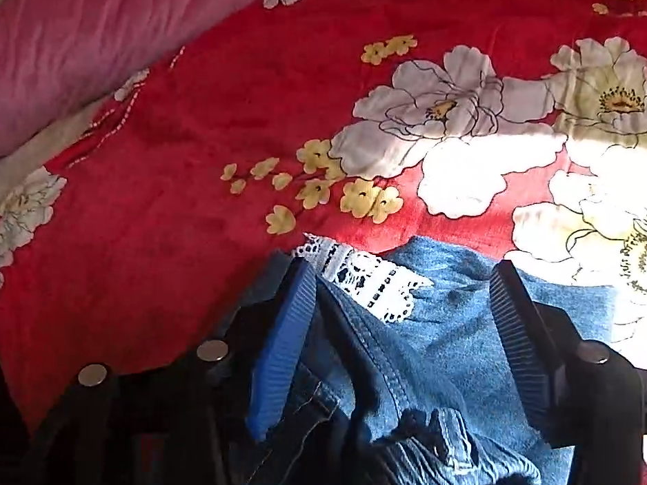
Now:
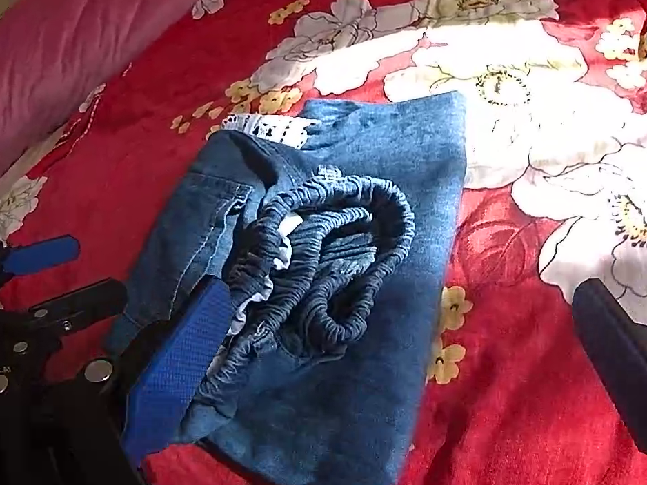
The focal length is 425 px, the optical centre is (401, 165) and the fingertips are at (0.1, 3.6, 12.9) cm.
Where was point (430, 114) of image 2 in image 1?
[579, 320]
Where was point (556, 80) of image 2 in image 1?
out of view
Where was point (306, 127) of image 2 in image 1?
[412, 287]
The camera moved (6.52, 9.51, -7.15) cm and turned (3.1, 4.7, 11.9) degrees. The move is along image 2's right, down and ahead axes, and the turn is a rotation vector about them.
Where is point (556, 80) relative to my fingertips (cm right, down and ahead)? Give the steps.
In image 1: out of view, so can't triangulate
Estimated depth: about 28.9 cm
Right of the camera: about 11.3 cm
Down from the camera: about -6.1 cm
From the fingertips = (right, down, depth) - fingertips = (11.3, -6.1, 28.9) - (0.1, 3.6, 12.9) = (11.2, -9.7, 16.0) cm
Is that point where the fingertips would close? no
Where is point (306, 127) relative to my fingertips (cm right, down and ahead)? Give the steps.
In image 1: (412, 287)
Lens distortion: small
Without the rotation = (412, 287) rotated by (-3.1, -4.7, -11.9) degrees = (405, 311)
Disparity in y = 311 - 127 = 184 px
Pixels from centre = 311 - 165 = 146 px
Depth = (focal length * move down - pixels from centre * move ahead) / disparity = (425 * 9.51 - 146 * (-7.15)) / 184 = (4041.75 - (-1043.9)) / 184 = 5085.65 / 184 = 27.6 cm
Right of the camera = (x - centre x) * depth / focal length = (306 - 401) * 27.6 / 425 = -6.2 cm
Down from the camera = (y - centre y) * depth / focal length = (127 - 165) * 27.6 / 425 = -2.5 cm
From the fingertips = (right, down, depth) - fingertips = (-6.2, -2.5, 27.6) - (0.1, 3.6, 12.9) = (-6.3, -6.1, 14.7) cm
Is that point where the fingertips would close? no
